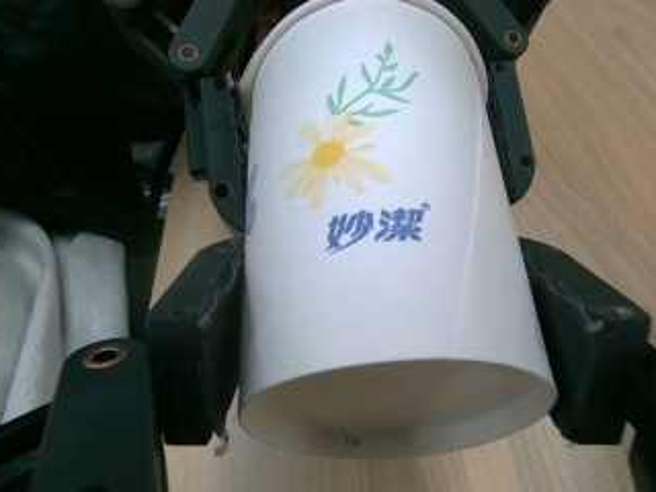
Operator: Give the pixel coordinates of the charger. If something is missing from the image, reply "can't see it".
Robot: can't see it
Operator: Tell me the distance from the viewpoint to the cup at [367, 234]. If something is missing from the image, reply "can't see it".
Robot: 6.9 cm or so.
